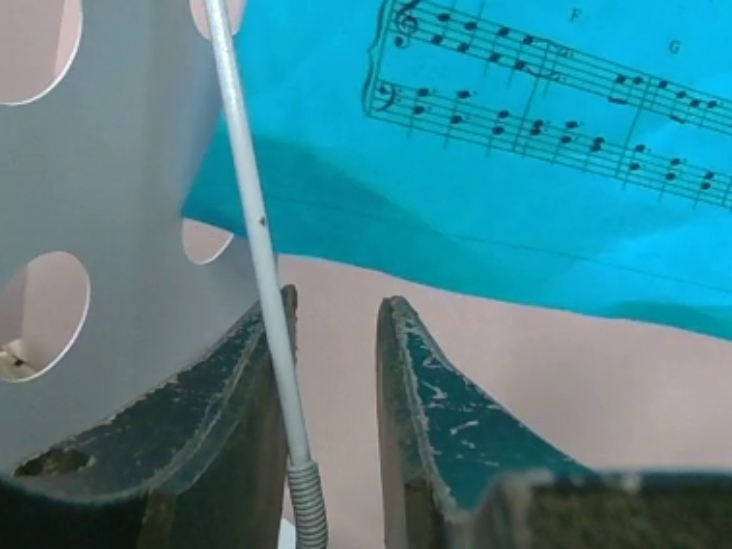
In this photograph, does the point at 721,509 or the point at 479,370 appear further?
the point at 479,370

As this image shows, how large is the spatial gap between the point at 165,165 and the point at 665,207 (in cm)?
11.1

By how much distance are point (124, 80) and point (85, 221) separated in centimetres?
2.2

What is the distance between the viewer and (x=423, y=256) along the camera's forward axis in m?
0.178

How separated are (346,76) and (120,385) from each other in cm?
7.0

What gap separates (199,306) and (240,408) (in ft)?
0.241

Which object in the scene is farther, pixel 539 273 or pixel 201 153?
pixel 539 273

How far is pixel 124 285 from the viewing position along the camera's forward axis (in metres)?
0.140

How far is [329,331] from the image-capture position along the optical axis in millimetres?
754

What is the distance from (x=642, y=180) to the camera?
0.182m

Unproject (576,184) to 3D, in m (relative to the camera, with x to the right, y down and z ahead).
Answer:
(0.046, -0.020, 0.179)

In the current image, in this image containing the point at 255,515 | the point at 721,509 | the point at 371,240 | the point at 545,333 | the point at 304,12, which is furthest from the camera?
the point at 545,333

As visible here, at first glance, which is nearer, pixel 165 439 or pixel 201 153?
pixel 165 439

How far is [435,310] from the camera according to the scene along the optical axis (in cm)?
70.8

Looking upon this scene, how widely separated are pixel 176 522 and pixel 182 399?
3.5 centimetres

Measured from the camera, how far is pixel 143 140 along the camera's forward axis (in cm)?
13.1

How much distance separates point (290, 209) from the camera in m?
0.164

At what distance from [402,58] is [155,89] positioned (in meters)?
0.051

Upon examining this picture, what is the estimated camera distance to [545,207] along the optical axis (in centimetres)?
18.0

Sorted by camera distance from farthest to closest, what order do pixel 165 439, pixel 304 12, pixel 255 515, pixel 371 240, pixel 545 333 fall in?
pixel 545 333, pixel 371 240, pixel 304 12, pixel 255 515, pixel 165 439

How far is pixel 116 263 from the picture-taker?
13.7 cm

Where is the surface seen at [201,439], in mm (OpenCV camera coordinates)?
(-16, 16, 83)

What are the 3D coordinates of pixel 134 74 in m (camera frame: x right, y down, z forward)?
(-0.035, -0.030, 0.123)
